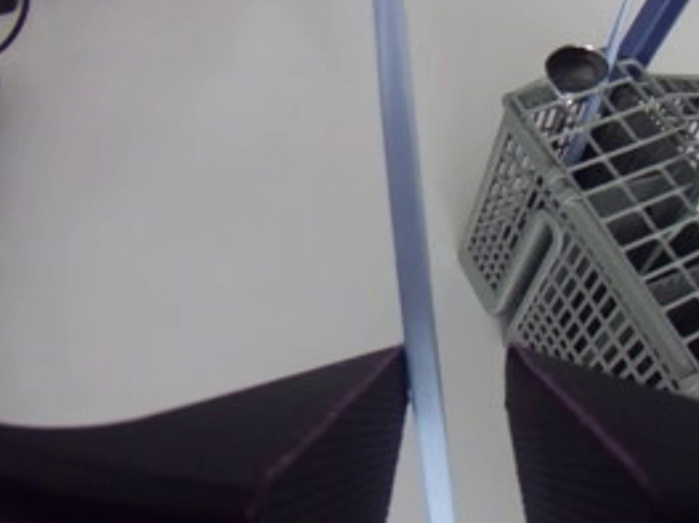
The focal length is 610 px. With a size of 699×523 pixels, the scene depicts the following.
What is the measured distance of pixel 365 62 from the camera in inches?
18.24

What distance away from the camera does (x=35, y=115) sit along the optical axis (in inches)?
15.74

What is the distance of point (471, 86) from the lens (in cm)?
45.6

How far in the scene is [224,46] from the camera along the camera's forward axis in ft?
1.517

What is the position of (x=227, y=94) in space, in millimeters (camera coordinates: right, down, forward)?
(-93, -120, 427)

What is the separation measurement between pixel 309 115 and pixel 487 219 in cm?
17.0

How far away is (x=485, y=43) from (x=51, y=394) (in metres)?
0.434

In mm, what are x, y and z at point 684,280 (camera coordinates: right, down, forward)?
(125, 9, 203)

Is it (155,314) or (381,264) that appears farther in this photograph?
(381,264)

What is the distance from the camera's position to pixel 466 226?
1.101 feet

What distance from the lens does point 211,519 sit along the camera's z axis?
0.044 meters

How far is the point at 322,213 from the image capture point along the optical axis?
367 millimetres

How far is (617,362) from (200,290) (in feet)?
0.713

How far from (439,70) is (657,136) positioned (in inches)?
9.83

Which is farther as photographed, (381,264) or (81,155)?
(81,155)

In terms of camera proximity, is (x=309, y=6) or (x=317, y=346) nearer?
(x=317, y=346)

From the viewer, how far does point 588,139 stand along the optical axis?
9.70 inches
